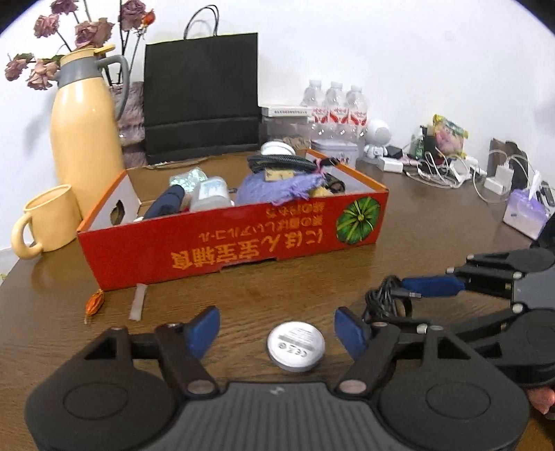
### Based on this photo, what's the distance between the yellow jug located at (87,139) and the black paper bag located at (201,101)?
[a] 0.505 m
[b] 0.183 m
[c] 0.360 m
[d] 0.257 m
[d]

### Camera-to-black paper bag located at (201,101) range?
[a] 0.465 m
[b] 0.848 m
[a]

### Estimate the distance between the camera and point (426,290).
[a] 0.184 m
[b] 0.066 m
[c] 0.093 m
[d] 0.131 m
[a]

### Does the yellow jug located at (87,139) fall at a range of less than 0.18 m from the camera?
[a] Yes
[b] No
[b]

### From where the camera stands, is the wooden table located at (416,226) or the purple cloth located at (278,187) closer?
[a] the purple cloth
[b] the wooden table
[a]

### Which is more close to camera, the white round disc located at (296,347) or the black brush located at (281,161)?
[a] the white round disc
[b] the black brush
[a]

